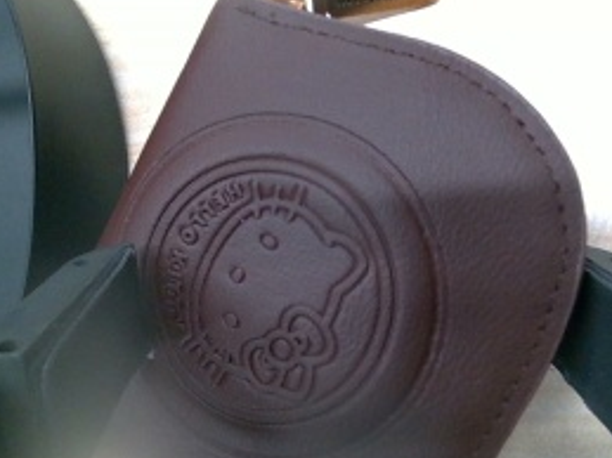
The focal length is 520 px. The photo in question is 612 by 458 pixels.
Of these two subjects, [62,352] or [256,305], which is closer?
[62,352]

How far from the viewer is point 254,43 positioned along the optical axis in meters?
0.094

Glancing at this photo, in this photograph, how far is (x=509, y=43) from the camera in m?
0.106

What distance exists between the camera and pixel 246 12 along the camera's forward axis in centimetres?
9.5

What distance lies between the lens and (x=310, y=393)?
0.292 ft

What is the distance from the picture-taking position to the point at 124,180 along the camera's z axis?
0.417ft

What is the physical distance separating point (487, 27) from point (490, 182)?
0.042 meters

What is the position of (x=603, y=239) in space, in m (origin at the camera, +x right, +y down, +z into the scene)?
(0.059, 0.002, 0.102)

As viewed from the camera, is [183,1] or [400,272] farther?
[183,1]

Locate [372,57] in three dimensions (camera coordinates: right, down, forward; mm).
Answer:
(11, -29, 88)

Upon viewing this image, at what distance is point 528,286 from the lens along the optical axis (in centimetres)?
8.2

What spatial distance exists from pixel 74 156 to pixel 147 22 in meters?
0.040

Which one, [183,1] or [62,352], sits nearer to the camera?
[62,352]

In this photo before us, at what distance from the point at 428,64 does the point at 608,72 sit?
0.137 ft

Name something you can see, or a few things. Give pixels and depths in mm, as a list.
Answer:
- pouch (329,275): 88 mm

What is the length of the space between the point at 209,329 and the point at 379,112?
49 mm

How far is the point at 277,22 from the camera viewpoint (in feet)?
0.305

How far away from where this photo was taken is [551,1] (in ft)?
0.340
